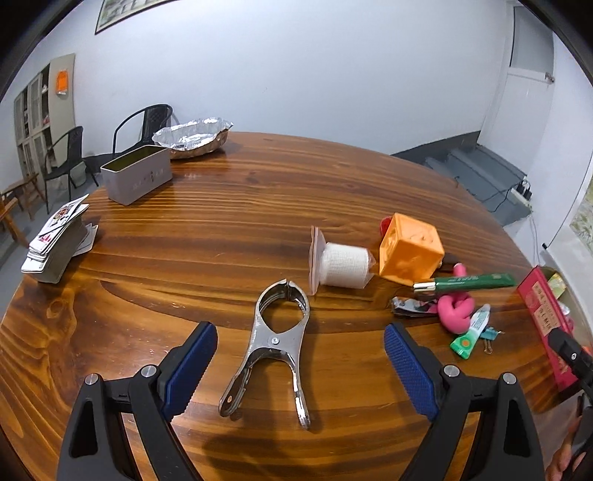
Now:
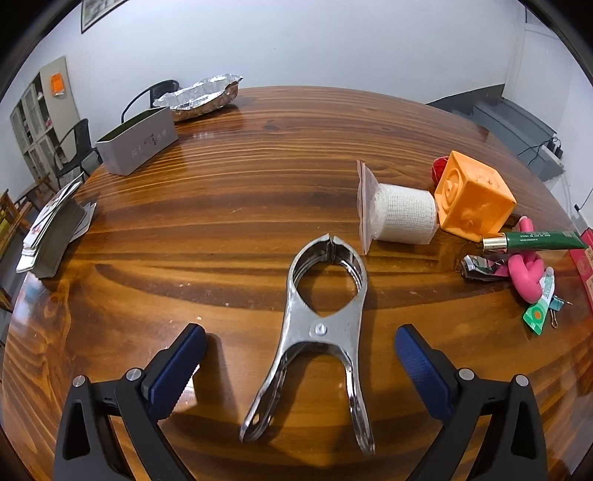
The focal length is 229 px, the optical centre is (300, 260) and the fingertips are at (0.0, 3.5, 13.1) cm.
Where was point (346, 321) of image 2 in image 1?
[293, 336]
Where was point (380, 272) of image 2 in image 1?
[323, 308]
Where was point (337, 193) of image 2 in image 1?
[298, 246]
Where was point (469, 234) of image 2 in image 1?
[403, 280]
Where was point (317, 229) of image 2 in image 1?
[279, 274]
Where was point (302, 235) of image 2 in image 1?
[267, 278]
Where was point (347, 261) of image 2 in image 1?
[299, 299]
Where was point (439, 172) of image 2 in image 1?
[385, 229]
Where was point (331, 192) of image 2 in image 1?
[293, 245]
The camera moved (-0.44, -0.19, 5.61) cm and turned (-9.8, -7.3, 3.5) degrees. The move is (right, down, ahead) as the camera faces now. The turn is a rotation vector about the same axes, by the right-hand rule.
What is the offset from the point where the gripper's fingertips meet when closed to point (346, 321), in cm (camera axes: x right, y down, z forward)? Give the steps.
Same point in image 1: (293, 336)
Lens distortion: too large to triangulate
Depth ~ 9.8 cm
Right of the camera ~ 2.1 cm
Down from the camera ~ 2.7 cm
From the fingertips = (right, down, depth) - fingertips = (2.1, 2.7, 9.8) - (0.0, 3.5, 13.1) = (2.1, -0.8, -3.3) cm
If I closed now, would that point be between the fingertips? maybe
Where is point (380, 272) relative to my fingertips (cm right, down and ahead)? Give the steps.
Same point in image 1: (323, 308)
Lens distortion: too large to triangulate
Depth ~ 14.0 cm
Right of the camera ~ 5.1 cm
Down from the camera ~ 0.7 cm
From the fingertips = (right, down, depth) - fingertips = (5.1, 0.7, 14.0) - (0.0, 3.5, 13.1) = (5.1, -2.8, 0.9) cm
If I closed now, would that point be between the fingertips? no
